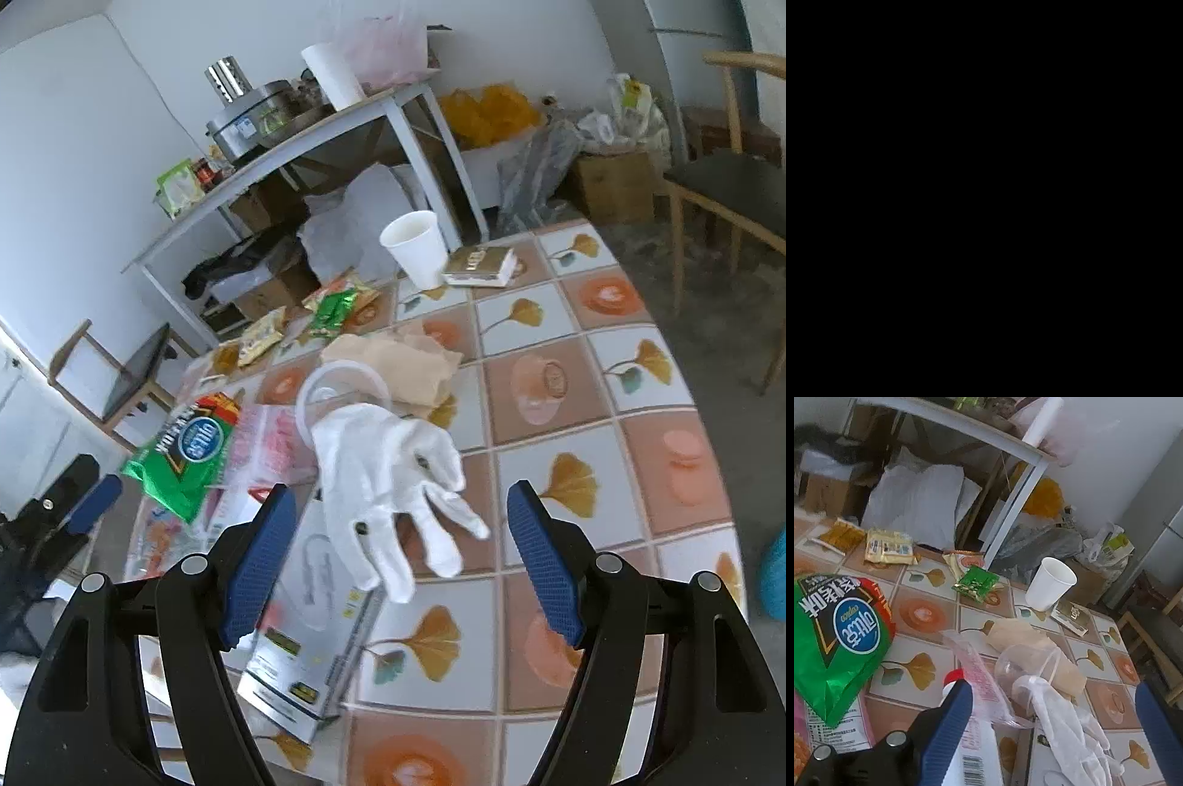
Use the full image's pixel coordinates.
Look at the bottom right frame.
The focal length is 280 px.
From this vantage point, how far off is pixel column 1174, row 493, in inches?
57.8 in

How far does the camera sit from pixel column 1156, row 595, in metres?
1.240 m

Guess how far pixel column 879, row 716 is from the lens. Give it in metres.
0.232 m

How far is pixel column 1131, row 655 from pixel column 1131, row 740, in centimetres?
135.0 cm

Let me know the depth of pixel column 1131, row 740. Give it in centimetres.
31.8 cm

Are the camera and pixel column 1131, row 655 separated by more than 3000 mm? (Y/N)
N

